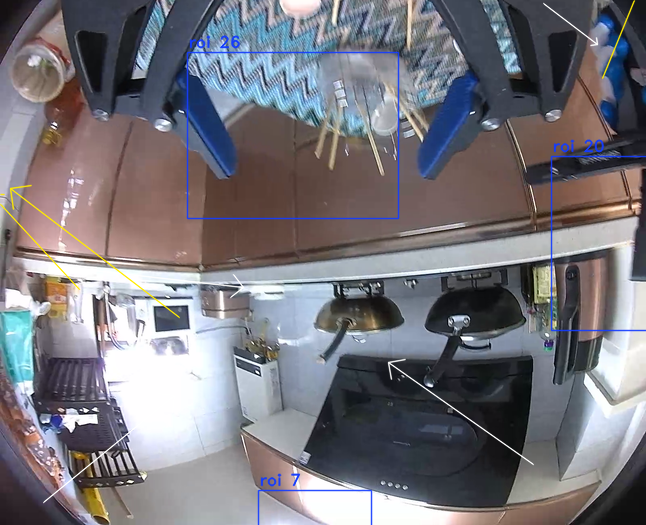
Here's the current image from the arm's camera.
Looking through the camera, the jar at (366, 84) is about 283 mm away.
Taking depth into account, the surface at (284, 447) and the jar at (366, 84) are 1385 mm apart.
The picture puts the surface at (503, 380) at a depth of 641 mm.
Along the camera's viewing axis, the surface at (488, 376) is 698 mm out.
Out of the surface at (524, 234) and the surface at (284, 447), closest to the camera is the surface at (524, 234).
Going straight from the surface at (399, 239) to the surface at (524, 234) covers 254 mm.
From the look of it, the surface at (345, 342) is 1193 mm from the camera.
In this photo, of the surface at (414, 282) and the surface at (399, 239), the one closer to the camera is the surface at (399, 239).
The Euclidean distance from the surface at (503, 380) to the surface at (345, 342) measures 789 mm.
